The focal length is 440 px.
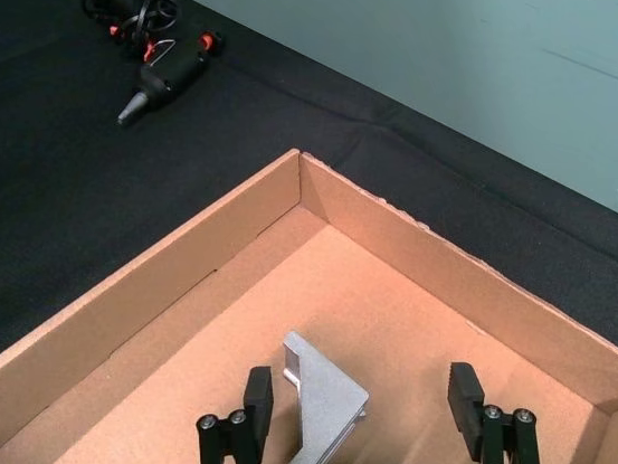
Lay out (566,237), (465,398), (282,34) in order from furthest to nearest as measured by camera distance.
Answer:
(282,34)
(566,237)
(465,398)

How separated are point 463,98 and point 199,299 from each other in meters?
0.508

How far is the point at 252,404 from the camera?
14.3 centimetres

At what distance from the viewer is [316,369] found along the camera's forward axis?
16.7 centimetres

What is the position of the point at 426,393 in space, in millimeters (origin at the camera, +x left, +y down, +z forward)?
(-53, 73, 197)

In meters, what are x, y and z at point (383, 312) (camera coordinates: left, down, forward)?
(-0.038, 0.041, 0.222)

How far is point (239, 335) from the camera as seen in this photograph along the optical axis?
0.695 ft

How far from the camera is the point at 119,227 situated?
25.3cm

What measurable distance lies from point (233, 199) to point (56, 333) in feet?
0.302

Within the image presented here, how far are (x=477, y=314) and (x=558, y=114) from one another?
16.48 inches

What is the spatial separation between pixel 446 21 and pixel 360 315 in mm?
473

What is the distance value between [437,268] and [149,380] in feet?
0.470

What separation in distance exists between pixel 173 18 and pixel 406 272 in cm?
24.7

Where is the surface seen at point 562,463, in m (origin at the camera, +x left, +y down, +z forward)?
(-0.107, 0.097, 0.180)

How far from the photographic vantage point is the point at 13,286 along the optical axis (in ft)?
0.746

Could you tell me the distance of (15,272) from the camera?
23.2cm

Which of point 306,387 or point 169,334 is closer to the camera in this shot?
point 306,387

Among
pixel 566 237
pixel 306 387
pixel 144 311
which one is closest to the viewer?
pixel 306 387

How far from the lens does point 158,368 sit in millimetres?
201

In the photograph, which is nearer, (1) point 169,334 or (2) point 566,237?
(1) point 169,334

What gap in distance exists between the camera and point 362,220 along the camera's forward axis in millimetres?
234

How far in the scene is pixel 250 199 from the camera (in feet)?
0.741

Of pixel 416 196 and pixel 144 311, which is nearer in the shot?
pixel 144 311
